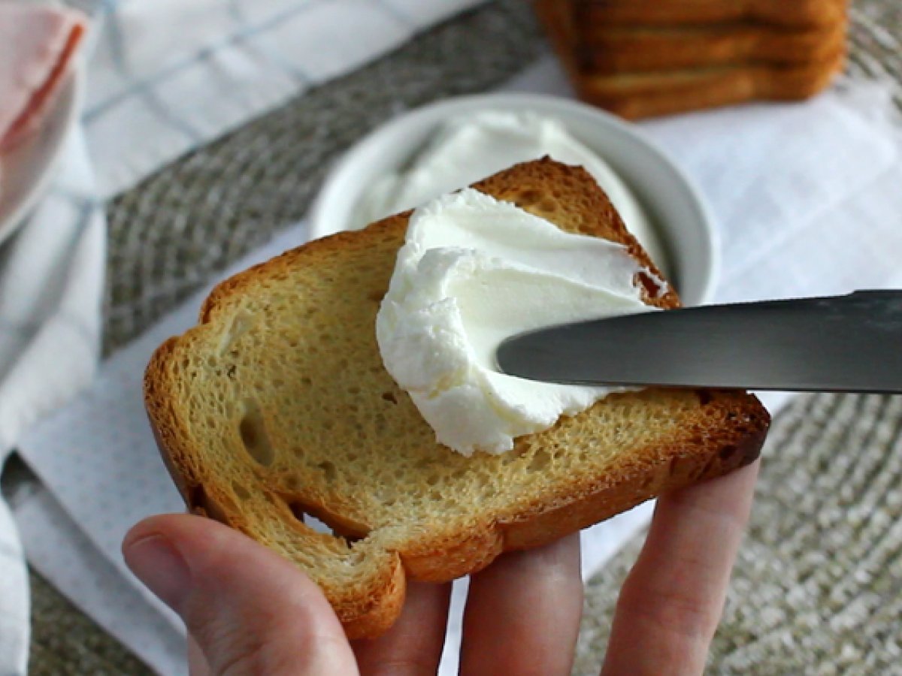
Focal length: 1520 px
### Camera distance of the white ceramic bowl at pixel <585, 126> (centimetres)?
38.9 centimeters

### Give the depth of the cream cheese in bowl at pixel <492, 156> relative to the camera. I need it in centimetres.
37.6 centimeters

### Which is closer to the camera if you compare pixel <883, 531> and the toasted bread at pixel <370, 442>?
the toasted bread at pixel <370, 442>

